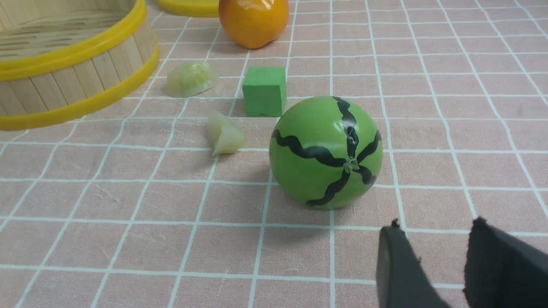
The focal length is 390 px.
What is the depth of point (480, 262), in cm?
11.0
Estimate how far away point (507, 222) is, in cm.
26.1
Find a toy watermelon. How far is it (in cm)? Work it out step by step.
Location: (326, 142)
Edge pixels: (269, 152), (382, 152)
Span in the image = 382 - 269 = 113 px
Real span ≈ 7.2 cm
Depth = focal length · real span / span in the image = 390 · 7.2 / 113 = 24.8 cm
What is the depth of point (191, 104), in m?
0.399
